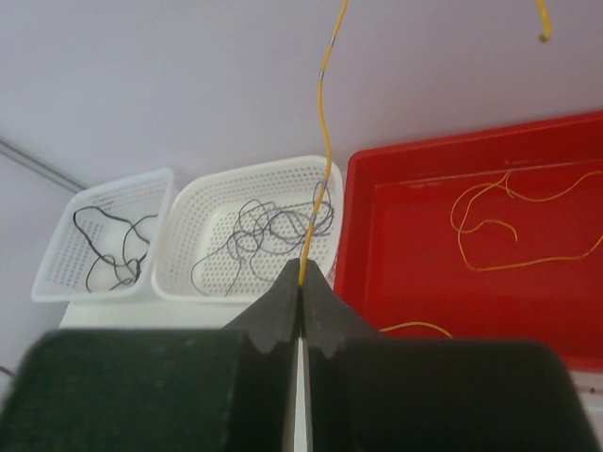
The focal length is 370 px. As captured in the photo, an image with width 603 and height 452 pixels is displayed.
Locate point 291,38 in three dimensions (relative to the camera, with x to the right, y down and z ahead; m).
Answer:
(-0.013, -0.225, 0.427)

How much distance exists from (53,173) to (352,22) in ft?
2.730

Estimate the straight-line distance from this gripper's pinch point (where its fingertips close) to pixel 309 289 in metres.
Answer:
0.038

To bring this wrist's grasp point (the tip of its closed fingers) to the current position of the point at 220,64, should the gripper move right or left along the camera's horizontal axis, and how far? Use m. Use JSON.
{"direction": "left", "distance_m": 0.107}

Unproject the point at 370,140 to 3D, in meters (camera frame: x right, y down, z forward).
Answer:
(0.105, -0.139, 0.565)

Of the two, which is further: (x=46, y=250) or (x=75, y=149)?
(x=46, y=250)

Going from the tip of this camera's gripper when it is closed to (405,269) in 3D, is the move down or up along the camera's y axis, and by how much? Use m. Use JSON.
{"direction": "down", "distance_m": 0.038}

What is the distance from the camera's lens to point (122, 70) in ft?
1.735

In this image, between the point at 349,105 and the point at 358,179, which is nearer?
the point at 349,105

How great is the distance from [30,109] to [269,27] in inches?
20.57

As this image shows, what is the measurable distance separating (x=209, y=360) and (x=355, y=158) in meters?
0.549

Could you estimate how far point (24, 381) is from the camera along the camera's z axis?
32 mm

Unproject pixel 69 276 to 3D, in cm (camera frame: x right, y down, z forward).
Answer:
(-53.5, 10.4, 83.5)

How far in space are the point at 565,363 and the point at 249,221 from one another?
0.523 metres

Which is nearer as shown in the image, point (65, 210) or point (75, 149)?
point (75, 149)

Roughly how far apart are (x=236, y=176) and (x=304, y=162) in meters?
0.145

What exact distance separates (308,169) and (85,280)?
24.40 inches

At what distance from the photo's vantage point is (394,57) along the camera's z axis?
0.425m

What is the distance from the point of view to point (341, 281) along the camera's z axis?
19.08 inches

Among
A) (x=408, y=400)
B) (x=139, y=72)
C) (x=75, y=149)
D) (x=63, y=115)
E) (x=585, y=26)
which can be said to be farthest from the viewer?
(x=75, y=149)

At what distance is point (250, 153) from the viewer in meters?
0.656

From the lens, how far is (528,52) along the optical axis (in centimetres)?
38.7

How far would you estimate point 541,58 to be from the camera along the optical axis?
0.391m

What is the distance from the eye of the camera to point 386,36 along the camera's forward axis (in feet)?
1.322

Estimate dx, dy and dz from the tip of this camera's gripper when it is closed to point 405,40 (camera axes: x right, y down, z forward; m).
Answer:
(0.115, -0.228, 0.252)

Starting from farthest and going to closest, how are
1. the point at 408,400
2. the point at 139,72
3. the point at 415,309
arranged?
the point at 139,72, the point at 415,309, the point at 408,400

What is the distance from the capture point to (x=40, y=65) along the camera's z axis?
55.3 cm
